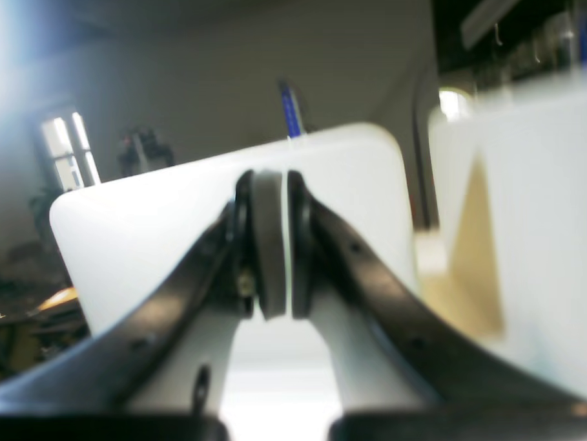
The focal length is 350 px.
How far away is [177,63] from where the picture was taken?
2.568 m

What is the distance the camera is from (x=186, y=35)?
251.3cm

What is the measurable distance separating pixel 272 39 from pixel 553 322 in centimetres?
251.1

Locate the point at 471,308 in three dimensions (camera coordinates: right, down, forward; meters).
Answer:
(0.390, 0.194, 0.790)

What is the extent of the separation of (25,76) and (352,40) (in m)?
2.502

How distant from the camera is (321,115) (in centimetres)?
260.1

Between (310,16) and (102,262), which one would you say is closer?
(102,262)

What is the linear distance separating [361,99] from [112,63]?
1.866 m

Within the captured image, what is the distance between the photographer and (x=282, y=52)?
2522 millimetres

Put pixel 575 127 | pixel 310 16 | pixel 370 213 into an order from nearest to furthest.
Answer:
pixel 575 127 < pixel 370 213 < pixel 310 16

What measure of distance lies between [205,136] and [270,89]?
60.2 centimetres

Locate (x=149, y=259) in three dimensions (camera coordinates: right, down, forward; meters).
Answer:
(-0.287, 0.078, 0.694)

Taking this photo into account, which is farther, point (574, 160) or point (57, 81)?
point (57, 81)

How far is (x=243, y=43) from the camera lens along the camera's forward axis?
2515 millimetres

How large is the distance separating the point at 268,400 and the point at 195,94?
2.429 metres

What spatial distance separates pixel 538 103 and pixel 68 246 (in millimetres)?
851

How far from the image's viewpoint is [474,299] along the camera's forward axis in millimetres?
772

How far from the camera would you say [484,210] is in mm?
654

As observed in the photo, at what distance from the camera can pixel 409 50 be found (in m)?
2.502

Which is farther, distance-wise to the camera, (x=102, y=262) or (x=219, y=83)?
(x=219, y=83)

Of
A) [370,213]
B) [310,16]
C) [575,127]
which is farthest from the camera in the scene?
[310,16]

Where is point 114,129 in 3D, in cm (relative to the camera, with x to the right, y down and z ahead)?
(-139.9, -71.4, 271.6)

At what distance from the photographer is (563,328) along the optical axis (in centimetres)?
47.7
